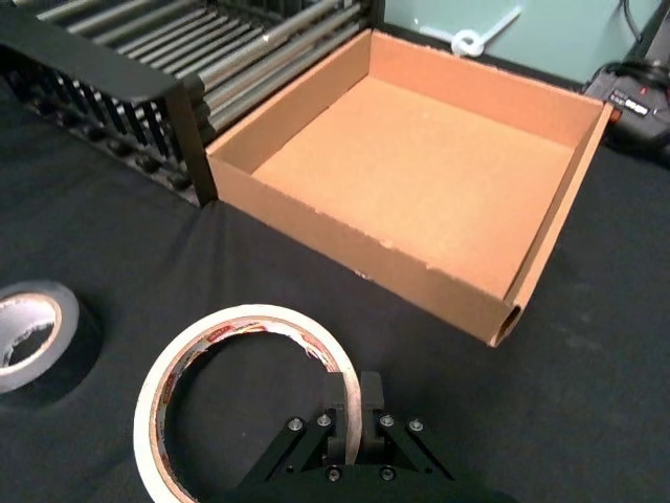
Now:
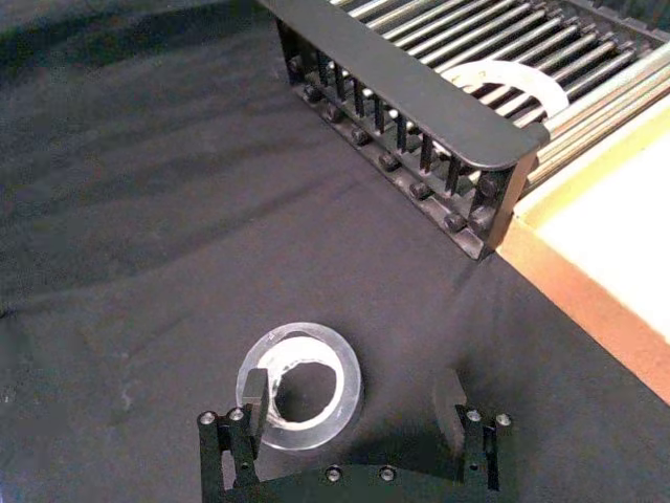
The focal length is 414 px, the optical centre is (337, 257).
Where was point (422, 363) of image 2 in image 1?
[155, 295]
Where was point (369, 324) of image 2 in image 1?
[105, 278]
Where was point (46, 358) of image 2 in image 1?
out of view
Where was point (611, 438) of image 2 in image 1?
[310, 303]
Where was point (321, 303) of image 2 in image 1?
[57, 274]
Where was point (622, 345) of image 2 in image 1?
[308, 234]
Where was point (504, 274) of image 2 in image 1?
[224, 212]
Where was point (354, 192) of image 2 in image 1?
[90, 179]
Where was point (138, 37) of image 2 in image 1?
out of view
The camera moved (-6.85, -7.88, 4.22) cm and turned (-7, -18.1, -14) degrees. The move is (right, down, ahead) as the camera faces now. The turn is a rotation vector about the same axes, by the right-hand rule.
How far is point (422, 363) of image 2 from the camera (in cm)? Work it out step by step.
Same point in image 1: (155, 295)
Lens distortion: small
With the camera's turn undone = (155, 295) rotated by (7, 18.1, 14) degrees = (298, 217)
Disparity in y = 217 − 363 = -146 px
Pixels from centre = 217 − 257 = -40 px
Depth = (focal length × move down − pixels from centre × move ahead) / disparity = (414 × (-7.88) − (-40) × 4.22) / (-146) = (-3262.32 − (-168.8)) / (-146) = -3093.52 / (-146) = 21.2 cm
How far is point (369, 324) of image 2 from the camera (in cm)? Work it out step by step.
Same point in image 1: (105, 278)
Lens distortion: small
With the camera's turn undone = (105, 278) rotated by (7, 18.1, 14) degrees = (261, 192)
Disparity in y = 192 − 324 = -132 px
Pixels from centre = 192 − 257 = -65 px
Depth = (focal length × move down − pixels from centre × move ahead) / disparity = (414 × (-7.88) − (-65) × 4.22) / (-132) = (-3262.32 − (-274.3)) / (-132) = -2988.02 / (-132) = 22.6 cm
